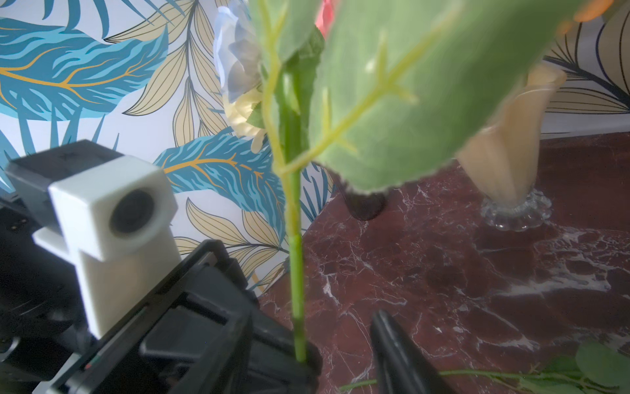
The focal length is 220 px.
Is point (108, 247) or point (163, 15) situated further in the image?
point (163, 15)

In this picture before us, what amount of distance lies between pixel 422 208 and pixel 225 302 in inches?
19.84

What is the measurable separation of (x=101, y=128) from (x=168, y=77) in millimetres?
192

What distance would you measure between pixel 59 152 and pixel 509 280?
19.18 inches

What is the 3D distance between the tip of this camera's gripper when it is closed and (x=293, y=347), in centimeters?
2.1

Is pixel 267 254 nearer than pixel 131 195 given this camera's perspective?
No

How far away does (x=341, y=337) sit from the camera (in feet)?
1.437

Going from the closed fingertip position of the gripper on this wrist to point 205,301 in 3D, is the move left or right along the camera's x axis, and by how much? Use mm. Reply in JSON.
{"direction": "left", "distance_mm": 57}

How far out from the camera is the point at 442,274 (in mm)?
395

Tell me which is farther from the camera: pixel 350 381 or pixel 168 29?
pixel 168 29

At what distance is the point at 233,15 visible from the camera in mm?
190

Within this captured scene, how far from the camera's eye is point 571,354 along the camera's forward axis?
0.832 feet

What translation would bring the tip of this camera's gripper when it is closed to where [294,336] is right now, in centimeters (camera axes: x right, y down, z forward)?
(-0.7, 1.1, 0.7)

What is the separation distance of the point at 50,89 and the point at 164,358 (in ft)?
2.179

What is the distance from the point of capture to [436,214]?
48.5cm

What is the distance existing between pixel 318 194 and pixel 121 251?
2.563ft

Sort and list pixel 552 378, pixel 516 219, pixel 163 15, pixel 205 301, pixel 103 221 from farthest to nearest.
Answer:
1. pixel 163 15
2. pixel 516 219
3. pixel 552 378
4. pixel 205 301
5. pixel 103 221

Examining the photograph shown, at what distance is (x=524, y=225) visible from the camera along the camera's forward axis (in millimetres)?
359

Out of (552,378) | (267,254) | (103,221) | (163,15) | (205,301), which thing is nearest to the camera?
(103,221)

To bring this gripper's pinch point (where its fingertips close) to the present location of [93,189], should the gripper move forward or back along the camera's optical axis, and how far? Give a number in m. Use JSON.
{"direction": "back", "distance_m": 0.018}

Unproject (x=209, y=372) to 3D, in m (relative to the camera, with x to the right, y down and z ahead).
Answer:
(-0.028, 0.047, 0.062)

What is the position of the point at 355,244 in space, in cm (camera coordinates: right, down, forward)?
(12.1, 12.4, 57.5)

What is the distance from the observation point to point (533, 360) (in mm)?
267

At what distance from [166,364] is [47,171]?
8.9 cm

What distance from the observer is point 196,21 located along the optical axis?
605 millimetres

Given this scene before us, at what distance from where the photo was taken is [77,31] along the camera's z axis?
0.481 metres

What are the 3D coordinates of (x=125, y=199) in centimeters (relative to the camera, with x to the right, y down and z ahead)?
(-7.0, 0.2, 8.5)
